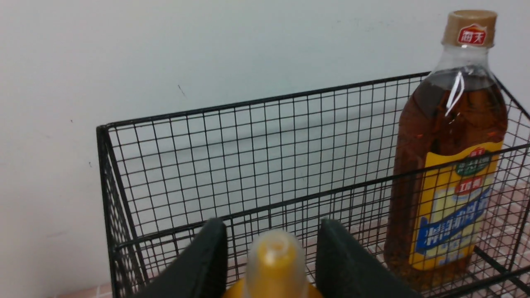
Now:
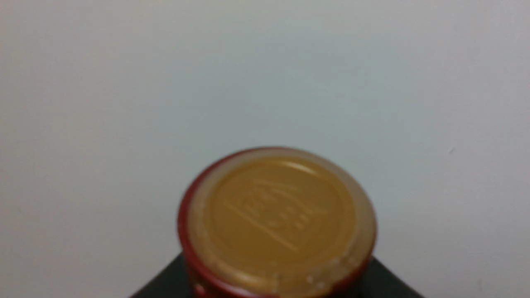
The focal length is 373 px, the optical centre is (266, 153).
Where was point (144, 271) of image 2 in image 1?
out of view
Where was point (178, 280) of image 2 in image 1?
on the gripper
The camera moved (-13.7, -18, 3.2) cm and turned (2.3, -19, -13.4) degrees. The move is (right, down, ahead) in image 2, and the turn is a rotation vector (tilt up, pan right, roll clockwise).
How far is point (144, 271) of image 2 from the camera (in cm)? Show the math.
Same point in image 1: out of view, so can't triangulate
Depth by eye ≈ 38.0 cm
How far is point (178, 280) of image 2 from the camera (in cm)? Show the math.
Same point in image 1: it moves with the camera, so can't triangulate
Depth by eye ≈ 8.0 cm
